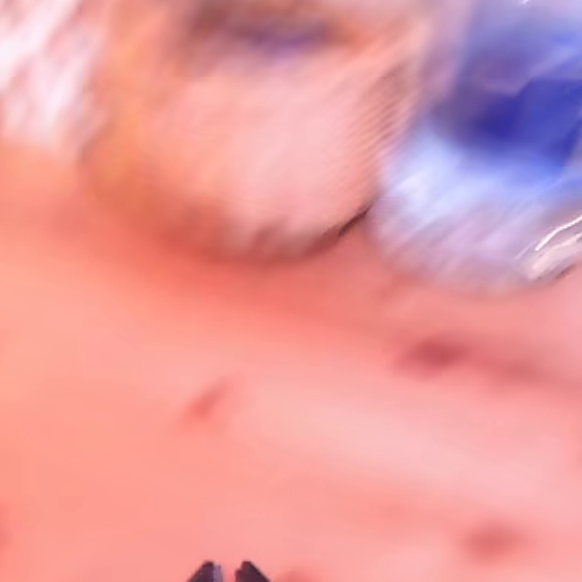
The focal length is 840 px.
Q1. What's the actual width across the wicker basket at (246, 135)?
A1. about 192 mm

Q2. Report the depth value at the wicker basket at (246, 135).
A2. about 512 mm

